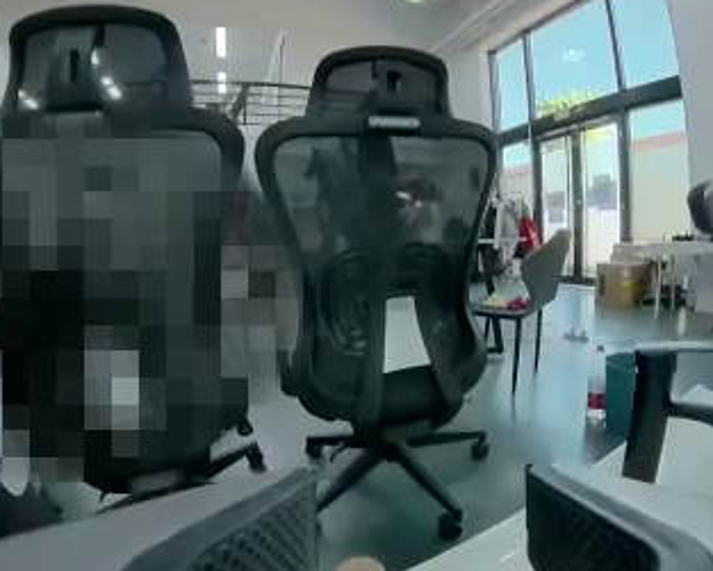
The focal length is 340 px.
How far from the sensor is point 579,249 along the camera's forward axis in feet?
14.242

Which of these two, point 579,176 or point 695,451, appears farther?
point 579,176

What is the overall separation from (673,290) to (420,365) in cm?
354.8

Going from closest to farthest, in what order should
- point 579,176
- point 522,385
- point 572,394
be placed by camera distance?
1. point 572,394
2. point 522,385
3. point 579,176

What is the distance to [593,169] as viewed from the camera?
13.139 feet

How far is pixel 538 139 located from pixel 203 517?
240.26 inches

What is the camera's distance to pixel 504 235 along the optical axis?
5.181m

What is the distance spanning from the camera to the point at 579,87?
12.961ft

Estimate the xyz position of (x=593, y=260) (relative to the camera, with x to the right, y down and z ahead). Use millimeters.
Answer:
(3336, -395, 4130)

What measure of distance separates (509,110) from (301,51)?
370.8 cm

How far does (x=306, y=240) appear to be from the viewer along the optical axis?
713mm

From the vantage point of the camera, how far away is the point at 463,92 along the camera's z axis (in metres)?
5.830

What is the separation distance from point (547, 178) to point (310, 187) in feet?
17.684

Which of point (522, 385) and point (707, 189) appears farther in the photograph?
point (522, 385)

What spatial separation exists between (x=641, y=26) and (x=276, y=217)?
5386mm

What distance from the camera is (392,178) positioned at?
678 mm

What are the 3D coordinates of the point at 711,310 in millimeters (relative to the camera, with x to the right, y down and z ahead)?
(3376, 214, 2205)

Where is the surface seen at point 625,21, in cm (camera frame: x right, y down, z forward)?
(335.9, -369.2, 305.8)

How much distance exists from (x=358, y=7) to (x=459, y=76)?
87.23 inches

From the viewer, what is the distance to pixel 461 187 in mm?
704

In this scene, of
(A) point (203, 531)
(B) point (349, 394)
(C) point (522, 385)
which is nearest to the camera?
(A) point (203, 531)

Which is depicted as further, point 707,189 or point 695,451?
point 695,451

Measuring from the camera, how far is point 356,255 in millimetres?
740
